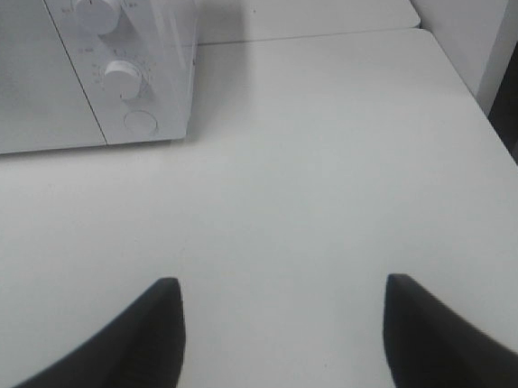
From the wrist cam's viewpoint, getting the tool on the round button at (x=97, y=7) means going up.
To line the gripper up with the microwave at (x=93, y=66), it should move 178mm to the left and 26mm up.
To reach the round button at (x=97, y=7), the hand has to go left.
Along the gripper's pointing direction, the round button at (x=97, y=7) lies ahead of the fingertips by 331mm.
